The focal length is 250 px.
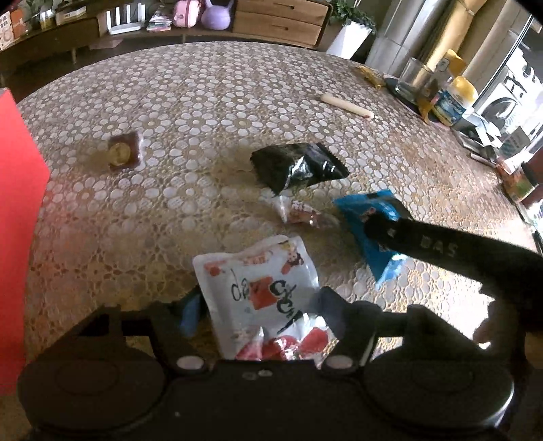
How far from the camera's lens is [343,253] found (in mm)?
204

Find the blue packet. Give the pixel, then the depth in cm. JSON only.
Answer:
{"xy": [358, 217], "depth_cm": 19.1}

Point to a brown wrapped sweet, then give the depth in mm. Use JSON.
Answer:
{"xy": [124, 150], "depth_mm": 181}

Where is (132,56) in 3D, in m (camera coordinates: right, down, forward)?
(-0.220, -0.288, 0.299)

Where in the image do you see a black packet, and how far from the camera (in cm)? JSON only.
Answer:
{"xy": [298, 166], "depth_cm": 19.8}

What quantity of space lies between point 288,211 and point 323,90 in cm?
24.2

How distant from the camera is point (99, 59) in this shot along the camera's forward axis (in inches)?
42.70

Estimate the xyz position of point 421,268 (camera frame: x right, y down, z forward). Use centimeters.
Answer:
(15.3, 3.6, 21.5)

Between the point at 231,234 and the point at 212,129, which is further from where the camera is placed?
the point at 212,129

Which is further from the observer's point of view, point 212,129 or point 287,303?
point 212,129

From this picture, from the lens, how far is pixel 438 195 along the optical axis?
27.5 cm

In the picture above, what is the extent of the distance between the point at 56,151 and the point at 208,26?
141.7 cm

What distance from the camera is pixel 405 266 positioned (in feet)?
0.69

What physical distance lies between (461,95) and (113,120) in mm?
566

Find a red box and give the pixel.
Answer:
(16,190)

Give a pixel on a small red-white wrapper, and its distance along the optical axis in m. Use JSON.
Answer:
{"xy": [298, 212], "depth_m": 0.196}

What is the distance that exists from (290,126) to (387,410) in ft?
0.91

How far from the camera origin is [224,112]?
0.26 metres

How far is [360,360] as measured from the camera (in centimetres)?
6.0

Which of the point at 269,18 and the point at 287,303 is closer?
the point at 287,303

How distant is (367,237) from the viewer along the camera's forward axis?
0.18 meters

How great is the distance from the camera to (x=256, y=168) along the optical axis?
22.4 cm

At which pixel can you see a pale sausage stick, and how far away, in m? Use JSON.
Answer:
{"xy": [345, 105], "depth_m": 0.304}
